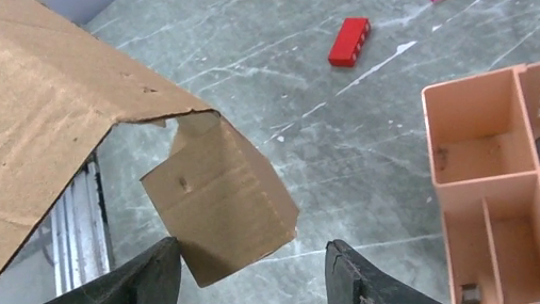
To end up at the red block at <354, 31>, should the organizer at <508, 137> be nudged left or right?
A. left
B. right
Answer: A
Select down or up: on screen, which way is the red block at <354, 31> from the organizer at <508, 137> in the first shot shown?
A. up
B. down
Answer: A
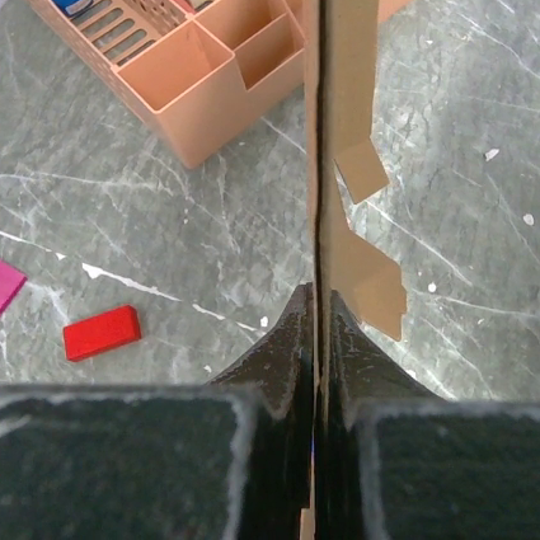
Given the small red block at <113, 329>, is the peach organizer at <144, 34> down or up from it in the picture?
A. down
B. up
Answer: B
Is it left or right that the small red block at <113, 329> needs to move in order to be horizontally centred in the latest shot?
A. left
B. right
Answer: B
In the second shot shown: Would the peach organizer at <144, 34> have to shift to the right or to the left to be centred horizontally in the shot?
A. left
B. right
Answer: B
